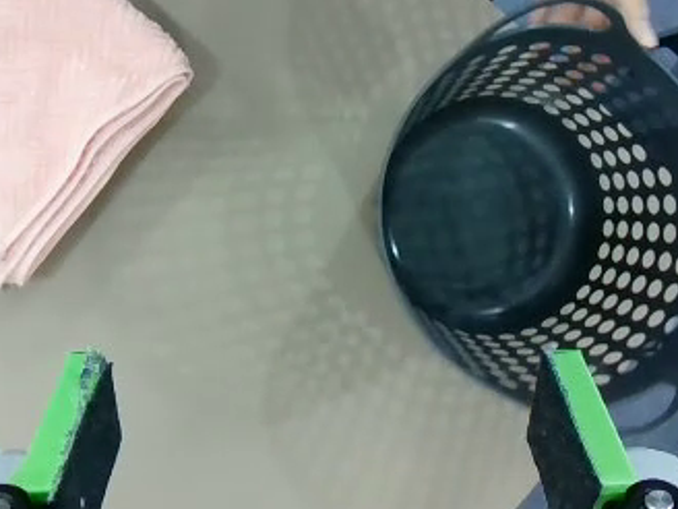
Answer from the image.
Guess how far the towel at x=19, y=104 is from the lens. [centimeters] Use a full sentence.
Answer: Relative to the camera, the towel at x=19, y=104 sits at a depth of 55 cm.
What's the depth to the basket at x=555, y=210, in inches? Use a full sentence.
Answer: The camera is separated from the basket at x=555, y=210 by 26 in.
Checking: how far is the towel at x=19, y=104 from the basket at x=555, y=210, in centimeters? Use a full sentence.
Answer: In the real scene, the towel at x=19, y=104 and the basket at x=555, y=210 are separated by 47 cm, point to point.
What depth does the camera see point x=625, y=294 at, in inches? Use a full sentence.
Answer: The camera sees point x=625, y=294 at a depth of 23 in.
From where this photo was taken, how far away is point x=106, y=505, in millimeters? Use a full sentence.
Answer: Point x=106, y=505 lies at roughly 609 mm from the camera.
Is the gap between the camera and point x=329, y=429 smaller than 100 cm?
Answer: yes
